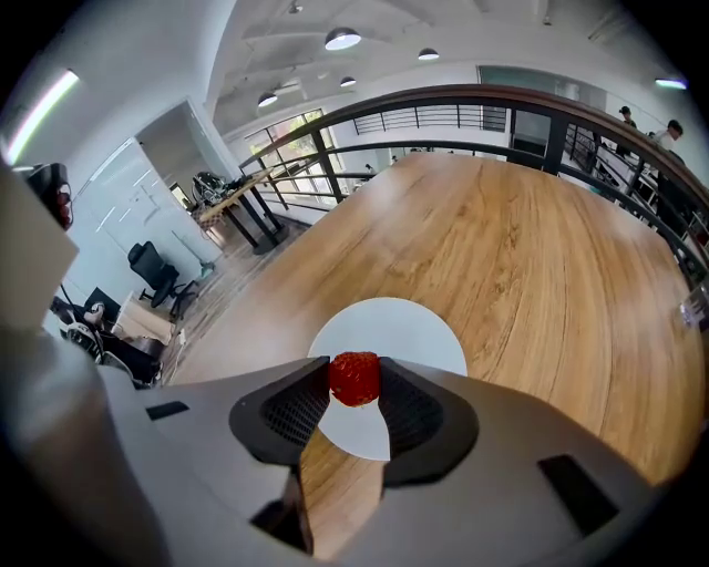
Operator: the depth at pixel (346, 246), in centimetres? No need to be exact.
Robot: Approximately 30 cm.
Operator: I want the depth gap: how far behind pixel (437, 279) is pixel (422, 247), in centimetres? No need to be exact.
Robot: Approximately 4 cm.
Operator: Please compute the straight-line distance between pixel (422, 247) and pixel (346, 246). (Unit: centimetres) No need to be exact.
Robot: Approximately 13 cm.
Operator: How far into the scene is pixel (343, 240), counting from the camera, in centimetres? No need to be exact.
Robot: Approximately 31 cm.
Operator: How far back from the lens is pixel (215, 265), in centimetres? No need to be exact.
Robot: Approximately 230 cm.
